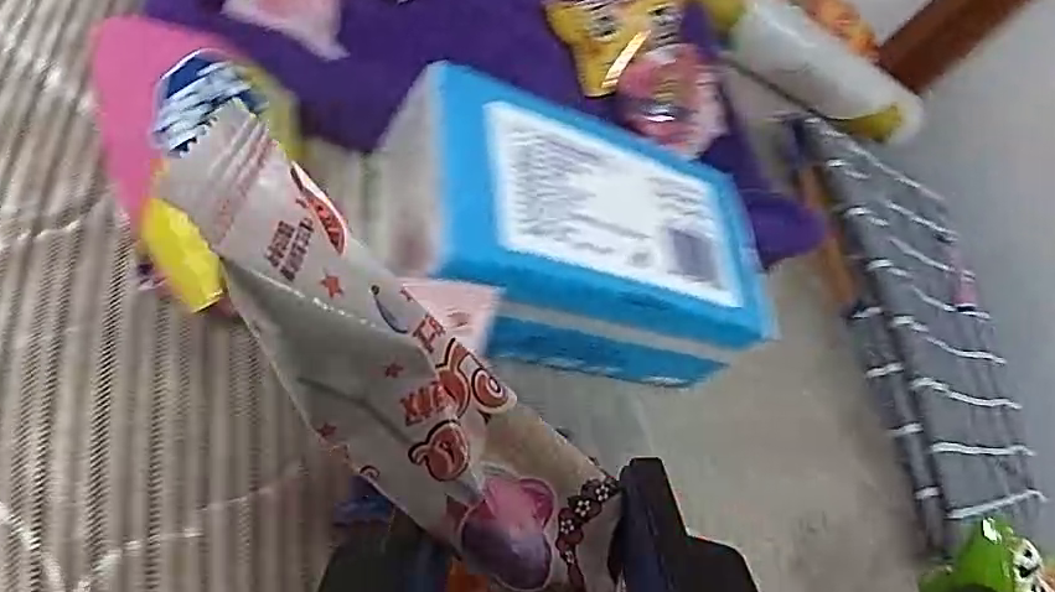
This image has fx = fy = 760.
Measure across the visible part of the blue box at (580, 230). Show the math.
Real span: about 10.1 cm
Edge pixels: (530, 359), (620, 128)
Span in pixels = sqrt((620 - 530)^2 + (359 - 128)^2) = 248 px
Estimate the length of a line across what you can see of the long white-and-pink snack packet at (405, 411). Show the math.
Real span: about 2.2 cm
Edge pixels: (351, 466), (469, 349)
Span in pixels = sqrt((469 - 351)^2 + (466 - 349)^2) = 166 px
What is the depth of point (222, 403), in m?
0.22
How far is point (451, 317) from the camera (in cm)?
24.3
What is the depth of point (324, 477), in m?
0.23
